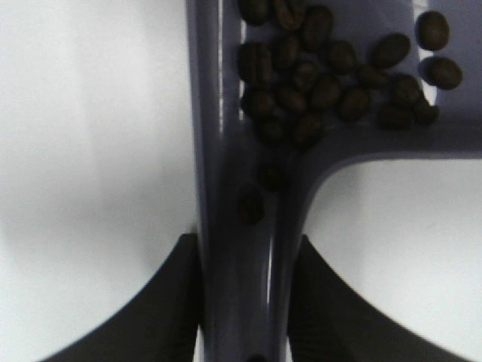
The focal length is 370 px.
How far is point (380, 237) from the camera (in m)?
0.136
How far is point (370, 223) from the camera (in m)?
0.134
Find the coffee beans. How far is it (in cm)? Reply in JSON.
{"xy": [332, 68], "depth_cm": 11.7}
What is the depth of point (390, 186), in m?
0.128
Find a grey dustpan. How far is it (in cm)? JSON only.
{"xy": [233, 151], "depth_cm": 12.6}
